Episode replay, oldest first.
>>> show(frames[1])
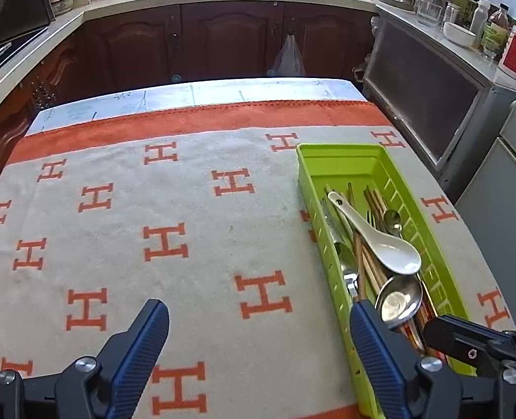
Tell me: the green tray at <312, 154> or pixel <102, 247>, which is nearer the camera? pixel <102, 247>
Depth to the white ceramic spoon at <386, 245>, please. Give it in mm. 295 millimeters
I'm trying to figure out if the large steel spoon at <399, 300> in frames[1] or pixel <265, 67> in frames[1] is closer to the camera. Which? the large steel spoon at <399, 300> in frames[1]
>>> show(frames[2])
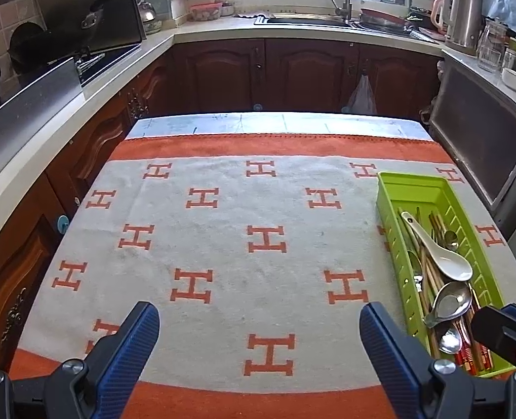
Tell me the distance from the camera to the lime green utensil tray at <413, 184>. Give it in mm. 405 millimeters
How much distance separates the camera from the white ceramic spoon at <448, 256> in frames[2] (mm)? 323 millimeters
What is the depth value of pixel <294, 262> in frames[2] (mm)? 351 millimeters
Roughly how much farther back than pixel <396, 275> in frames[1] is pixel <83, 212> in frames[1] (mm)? 48 millimeters
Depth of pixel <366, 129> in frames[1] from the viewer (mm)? 463 millimeters
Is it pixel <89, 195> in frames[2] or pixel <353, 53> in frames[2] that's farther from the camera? pixel <353, 53> in frames[2]
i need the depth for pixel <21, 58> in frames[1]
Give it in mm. 478 millimeters
